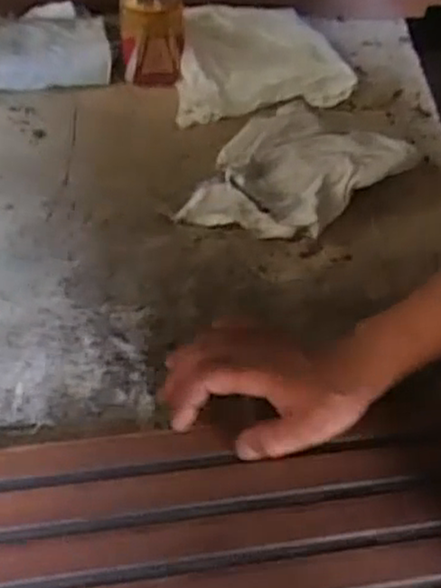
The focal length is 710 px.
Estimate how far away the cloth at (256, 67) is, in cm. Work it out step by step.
Opposite edges: (178, 81), (358, 81)
Actual size ≈ 18.3 cm
Apparent size = 358 - 178 = 180 px
Distance from the camera = focal length · actual size / apparent size = 710 · 18.3 / 180 = 72.2 cm
